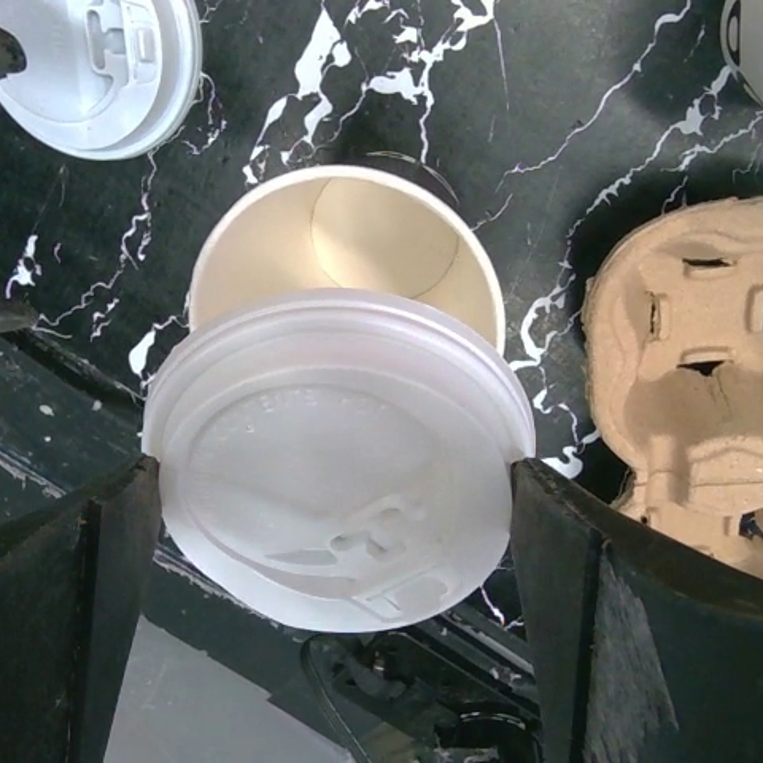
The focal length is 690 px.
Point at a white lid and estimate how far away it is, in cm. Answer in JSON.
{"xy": [337, 414], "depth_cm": 13.7}
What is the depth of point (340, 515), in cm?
15.3
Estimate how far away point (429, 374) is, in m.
0.134
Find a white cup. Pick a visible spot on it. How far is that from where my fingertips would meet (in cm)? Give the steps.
Where the fingertips would meet: at (333, 470), depth ≈ 14.9 cm
White cup: at (337, 226), depth ≈ 28.3 cm
Ahead = object depth - fingertip depth = 28.3 - 14.9 = 13.4 cm
Right of the fingertips ≈ -0.5 cm
Down from the fingertips ≈ -8.4 cm
Total distance = √(ahead² + right² + down²) = √(13.4² + (-0.5)² + (-8.4)²) = 15.8 cm
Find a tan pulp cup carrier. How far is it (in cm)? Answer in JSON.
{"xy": [749, 302], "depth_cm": 27.4}
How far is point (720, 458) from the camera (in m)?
0.262
